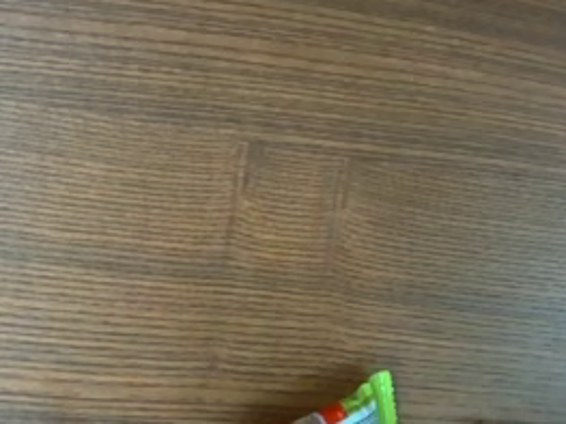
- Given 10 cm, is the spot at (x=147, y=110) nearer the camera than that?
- No.
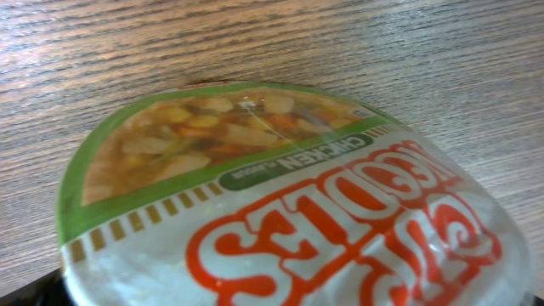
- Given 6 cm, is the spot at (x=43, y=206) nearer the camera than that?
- No.
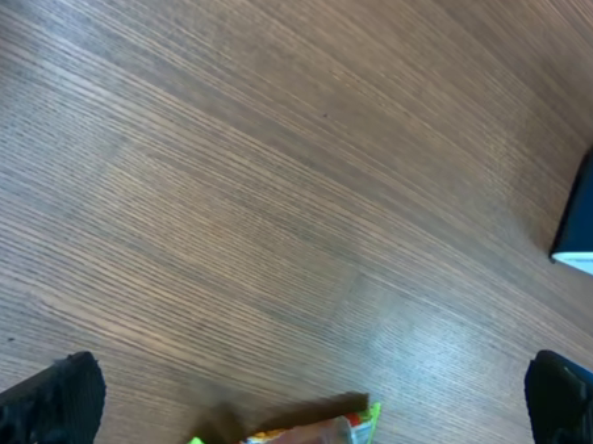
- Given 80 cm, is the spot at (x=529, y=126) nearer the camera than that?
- Yes.
